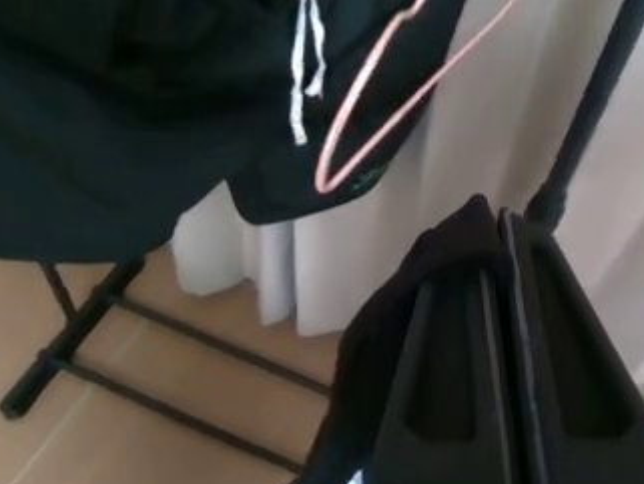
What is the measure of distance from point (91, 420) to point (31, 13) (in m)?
1.00

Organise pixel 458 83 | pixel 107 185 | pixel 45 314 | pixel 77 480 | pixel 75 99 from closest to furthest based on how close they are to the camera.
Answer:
1. pixel 75 99
2. pixel 107 185
3. pixel 458 83
4. pixel 77 480
5. pixel 45 314

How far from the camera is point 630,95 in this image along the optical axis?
0.65 m

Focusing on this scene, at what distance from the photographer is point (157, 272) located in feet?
5.02

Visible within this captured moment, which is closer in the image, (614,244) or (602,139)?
(602,139)

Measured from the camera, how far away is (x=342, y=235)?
1.12 meters

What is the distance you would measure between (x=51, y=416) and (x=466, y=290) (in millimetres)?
1371

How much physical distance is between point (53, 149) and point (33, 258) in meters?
0.14

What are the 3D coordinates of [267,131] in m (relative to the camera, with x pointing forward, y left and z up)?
(0.693, 0.051, 0.112)

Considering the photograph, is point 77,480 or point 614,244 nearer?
point 614,244

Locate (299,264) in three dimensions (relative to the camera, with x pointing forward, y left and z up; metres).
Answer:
(1.169, 0.033, -0.039)

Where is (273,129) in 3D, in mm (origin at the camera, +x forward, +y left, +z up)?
(691, 45, 114)

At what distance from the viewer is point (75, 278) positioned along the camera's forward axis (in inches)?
59.59

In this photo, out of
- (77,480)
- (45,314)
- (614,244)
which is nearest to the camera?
(614,244)

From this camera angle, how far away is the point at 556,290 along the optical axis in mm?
104

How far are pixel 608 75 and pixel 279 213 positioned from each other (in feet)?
1.52

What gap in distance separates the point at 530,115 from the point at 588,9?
0.584ft

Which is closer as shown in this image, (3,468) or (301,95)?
(301,95)

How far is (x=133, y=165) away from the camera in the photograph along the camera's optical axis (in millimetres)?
649

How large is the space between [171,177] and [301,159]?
144 mm

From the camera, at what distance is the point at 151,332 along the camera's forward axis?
56.80 inches

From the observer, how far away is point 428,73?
2.261 feet

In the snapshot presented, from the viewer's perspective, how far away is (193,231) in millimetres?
1280
